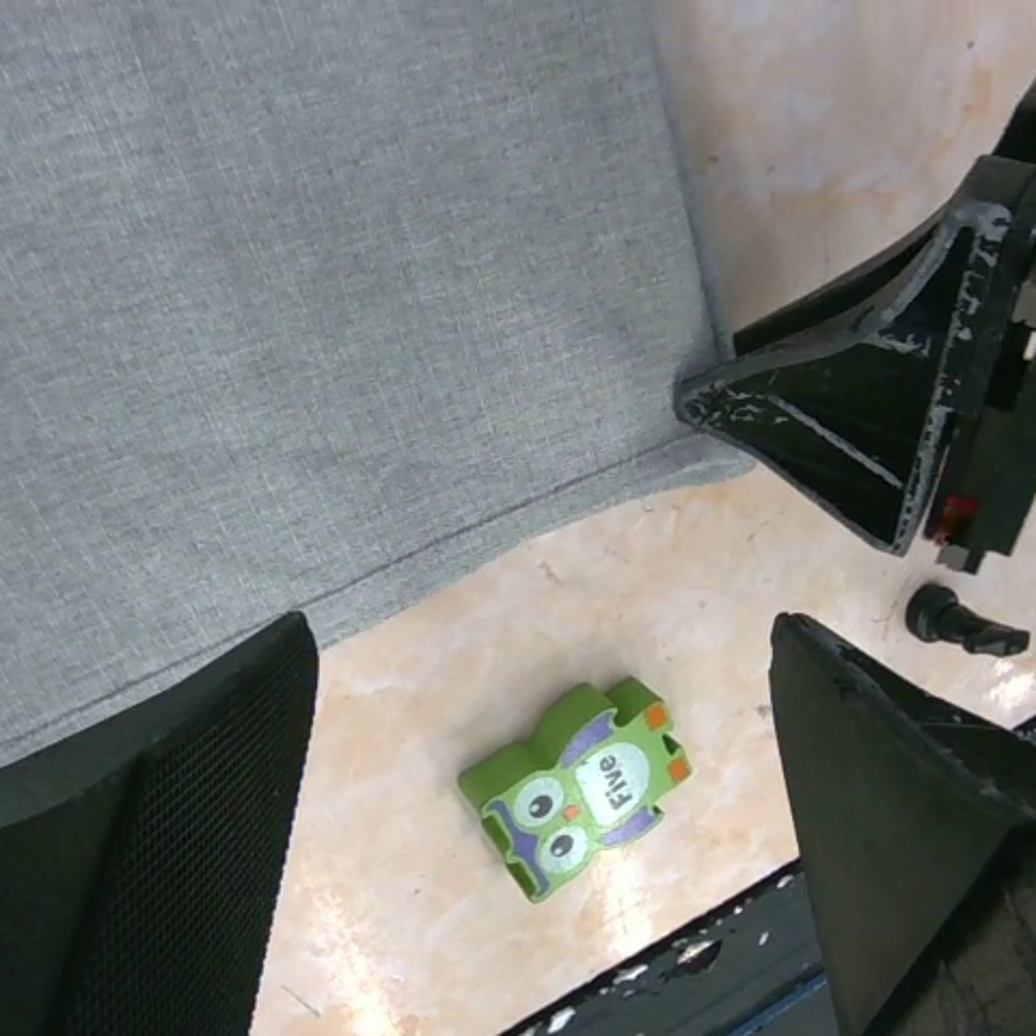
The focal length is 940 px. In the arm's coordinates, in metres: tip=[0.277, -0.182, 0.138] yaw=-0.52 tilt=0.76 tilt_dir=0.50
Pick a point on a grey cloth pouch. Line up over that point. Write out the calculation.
Grey cloth pouch: at (162, 311)
Going straight down, the gripper lands at: (344, 490)
Gap right in the image ≈ -0.043 m
Gap up in the image ≈ 0.049 m
Image right, in the arm's axes = (cos(yaw), sin(yaw)) = (cos(-0.52), sin(-0.52)) = (0.868, -0.497)
Image up, in the arm's axes = (-sin(yaw), cos(yaw)) = (0.497, 0.868)
Move = gap right × image right + gap up × image up = -0.043 × (0.868, -0.497) + 0.049 × (0.497, 0.868) = (-0.013, 0.064) m
Goal = tip + move = (0.277, -0.182) + (-0.013, 0.064) = (0.264, -0.118) m
Length of the move = √((-0.013)² + 0.064²) = 0.065 m
Lined up before moving (within 0.02 m)? 0.065 ≥ 0.02, so no
